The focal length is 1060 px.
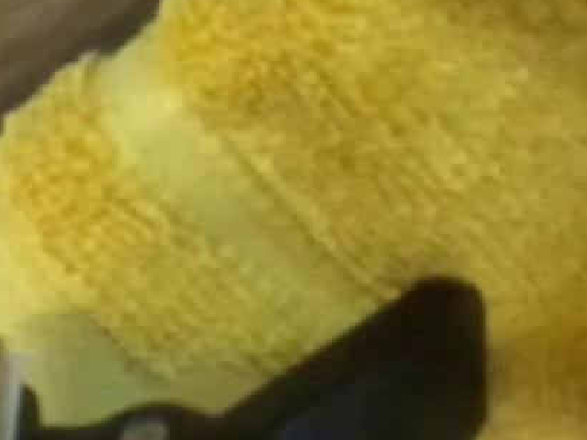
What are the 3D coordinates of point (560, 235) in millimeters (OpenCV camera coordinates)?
(34, 2, 132)

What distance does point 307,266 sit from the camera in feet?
0.45

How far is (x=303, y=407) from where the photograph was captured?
11.1 centimetres

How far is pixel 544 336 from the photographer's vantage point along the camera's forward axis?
138 mm

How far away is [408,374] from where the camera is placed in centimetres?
12.0

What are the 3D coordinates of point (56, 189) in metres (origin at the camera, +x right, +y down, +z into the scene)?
(-0.028, -0.004, 0.137)

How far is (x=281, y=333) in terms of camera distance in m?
0.14

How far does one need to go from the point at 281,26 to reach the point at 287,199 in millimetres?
22

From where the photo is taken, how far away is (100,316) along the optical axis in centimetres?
14.1

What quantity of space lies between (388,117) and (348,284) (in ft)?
0.08

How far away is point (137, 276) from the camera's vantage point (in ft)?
0.46

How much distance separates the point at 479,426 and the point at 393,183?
0.111ft

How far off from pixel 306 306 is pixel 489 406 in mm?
28

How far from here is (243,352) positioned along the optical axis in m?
0.14

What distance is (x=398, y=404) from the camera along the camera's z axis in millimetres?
120

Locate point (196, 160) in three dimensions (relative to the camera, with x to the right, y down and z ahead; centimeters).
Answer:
(-1.1, -0.7, 13.4)
